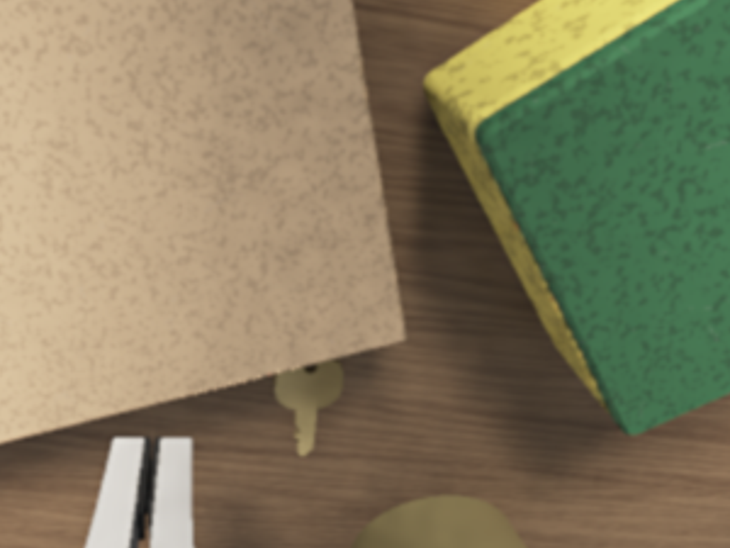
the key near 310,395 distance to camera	19.8 cm.
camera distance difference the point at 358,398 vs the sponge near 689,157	6.6 cm.
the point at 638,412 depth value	17.8 cm.
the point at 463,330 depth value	20.2 cm.
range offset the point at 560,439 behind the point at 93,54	12.1 cm.
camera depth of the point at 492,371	21.3 cm.
